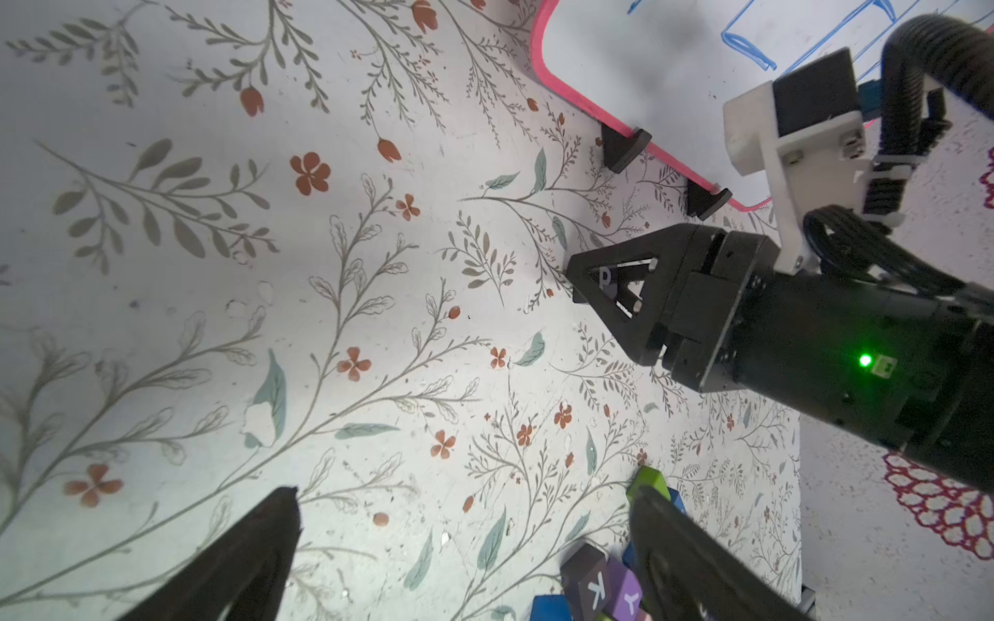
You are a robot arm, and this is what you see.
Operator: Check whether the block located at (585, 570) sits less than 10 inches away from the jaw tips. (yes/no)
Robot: Yes
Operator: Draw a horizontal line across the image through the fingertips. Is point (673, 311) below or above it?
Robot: Above
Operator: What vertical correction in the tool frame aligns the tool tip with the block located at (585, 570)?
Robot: 6.1 inches down
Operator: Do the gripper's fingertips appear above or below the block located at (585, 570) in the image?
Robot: Above
